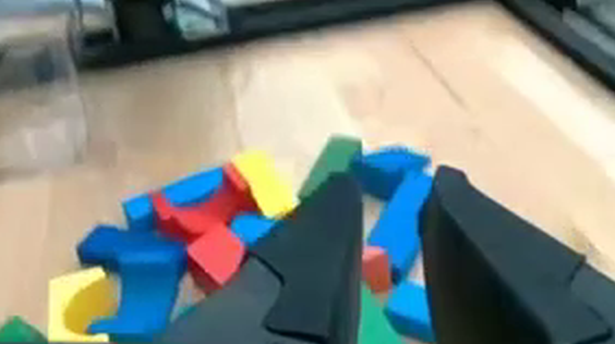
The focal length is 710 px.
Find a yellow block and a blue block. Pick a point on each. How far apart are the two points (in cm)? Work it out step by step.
Yellow block: at (81, 292), depth ~ 38.4 cm
Blue block: at (406, 308), depth ~ 37.3 cm
Offset in the image plane ~ 17.6 cm
Depth offset = 38.4 - 37.3 = 1.1 cm
Straight-line distance = sqrt(offset in the image plane**2 + depth offset**2) = sqrt(17.6**2 + 1.1**2) = 17.6 cm
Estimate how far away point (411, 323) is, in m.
0.37
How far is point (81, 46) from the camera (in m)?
0.69
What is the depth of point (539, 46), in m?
0.66
